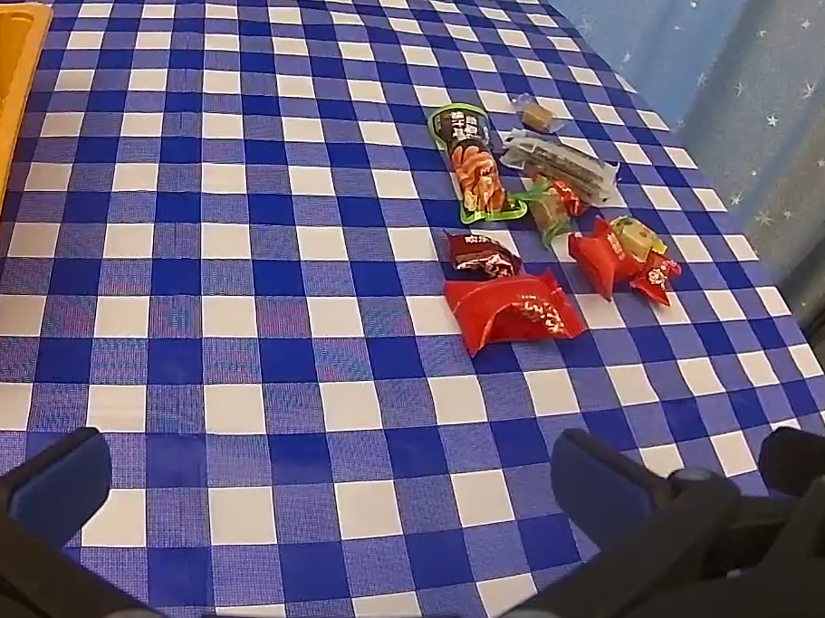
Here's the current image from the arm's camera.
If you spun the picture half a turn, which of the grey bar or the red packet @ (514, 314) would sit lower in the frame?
the grey bar
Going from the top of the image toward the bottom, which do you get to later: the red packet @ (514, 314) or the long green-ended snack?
the red packet
